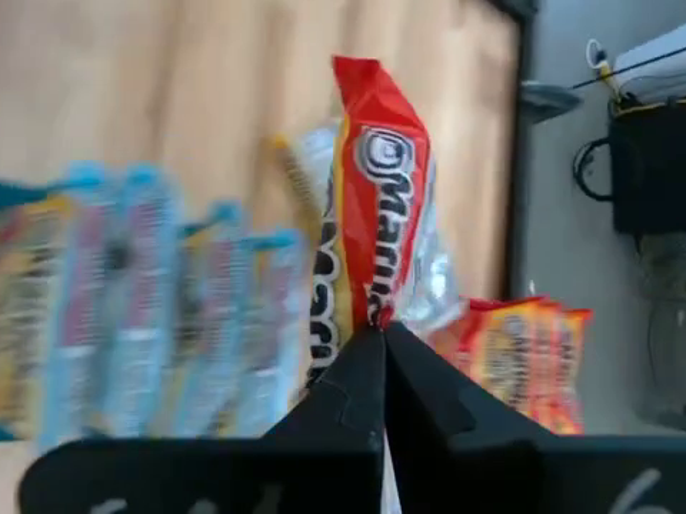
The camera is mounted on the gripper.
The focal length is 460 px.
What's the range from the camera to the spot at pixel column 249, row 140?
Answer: The camera is 37.3 centimetres from the spot at pixel column 249, row 140.
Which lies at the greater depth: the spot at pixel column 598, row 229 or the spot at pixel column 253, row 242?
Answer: The spot at pixel column 598, row 229.
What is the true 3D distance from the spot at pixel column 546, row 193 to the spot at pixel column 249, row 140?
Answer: Estimated: 180.1 centimetres.
